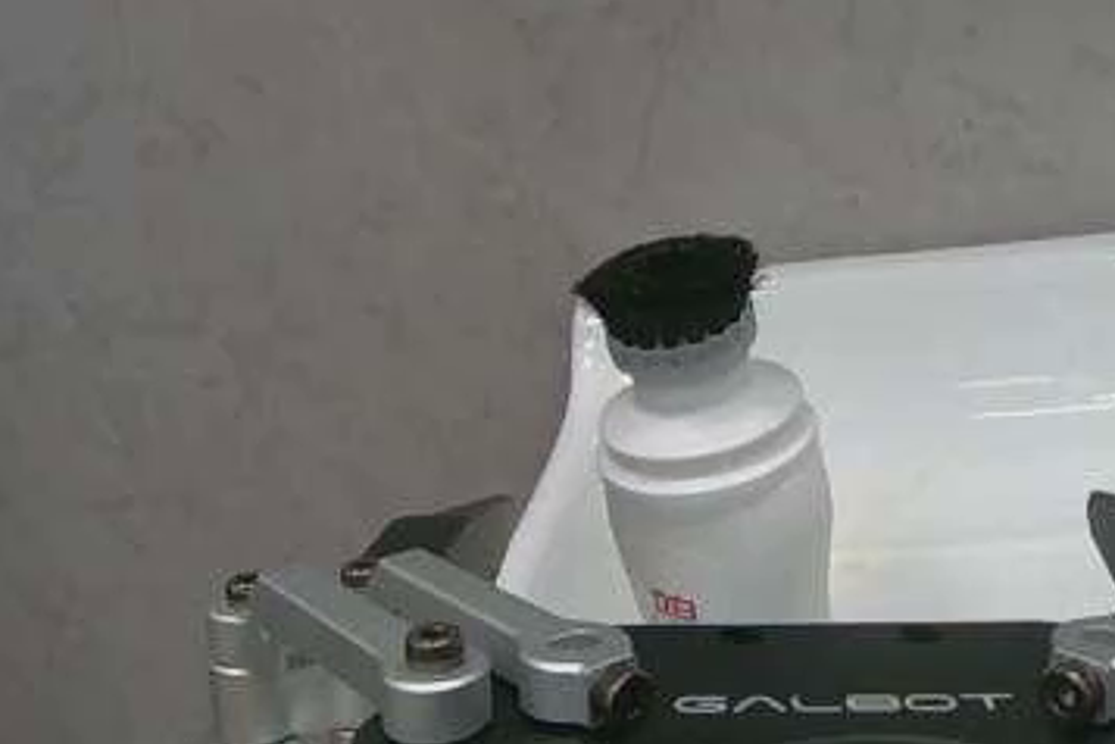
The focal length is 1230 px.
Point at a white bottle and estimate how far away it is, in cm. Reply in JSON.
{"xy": [716, 486], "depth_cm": 20.1}
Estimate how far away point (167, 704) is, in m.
0.53
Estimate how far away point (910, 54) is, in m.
0.41
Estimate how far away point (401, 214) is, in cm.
44.6
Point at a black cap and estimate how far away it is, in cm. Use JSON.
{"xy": [666, 295], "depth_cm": 20.3}
